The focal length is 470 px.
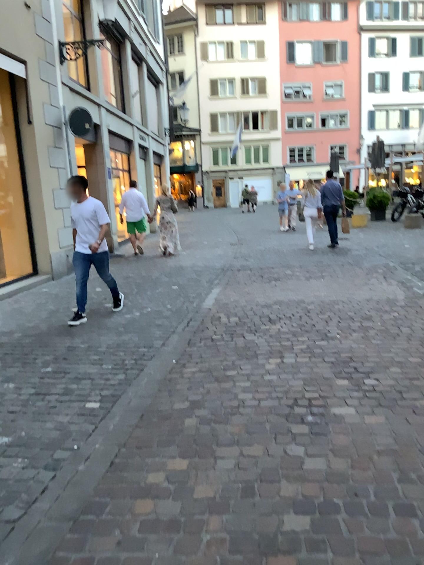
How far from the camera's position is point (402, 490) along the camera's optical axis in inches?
80.1

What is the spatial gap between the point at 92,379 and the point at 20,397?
53 cm

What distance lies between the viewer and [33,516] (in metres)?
2.07

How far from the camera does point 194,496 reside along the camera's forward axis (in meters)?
2.09

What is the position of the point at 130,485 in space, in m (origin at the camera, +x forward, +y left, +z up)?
(2.22, 0.38, -0.99)

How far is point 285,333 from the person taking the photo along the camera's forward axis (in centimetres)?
438

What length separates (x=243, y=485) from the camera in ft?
7.00

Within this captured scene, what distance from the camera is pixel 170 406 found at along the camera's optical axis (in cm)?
309

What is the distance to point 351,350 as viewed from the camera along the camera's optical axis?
150 inches

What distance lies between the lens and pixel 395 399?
2889 millimetres

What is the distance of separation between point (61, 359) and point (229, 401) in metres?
1.74

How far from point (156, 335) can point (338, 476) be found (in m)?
2.75

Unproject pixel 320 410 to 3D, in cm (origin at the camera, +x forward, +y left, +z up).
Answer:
(280, -65, -80)

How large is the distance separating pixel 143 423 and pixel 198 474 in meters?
0.71

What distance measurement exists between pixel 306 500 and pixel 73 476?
1.15 m

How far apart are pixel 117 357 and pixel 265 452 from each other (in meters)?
2.01

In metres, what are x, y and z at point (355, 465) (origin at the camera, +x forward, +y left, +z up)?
(2.22, -0.68, -0.89)

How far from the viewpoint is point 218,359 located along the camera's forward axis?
384cm
